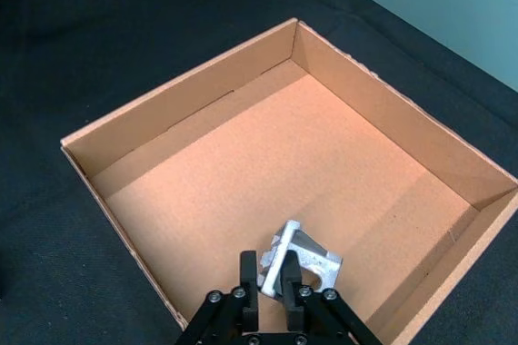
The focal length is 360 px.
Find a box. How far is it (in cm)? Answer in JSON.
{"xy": [281, 130], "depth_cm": 27.5}
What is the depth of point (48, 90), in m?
0.288
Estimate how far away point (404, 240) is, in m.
0.230
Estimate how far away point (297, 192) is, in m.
0.246
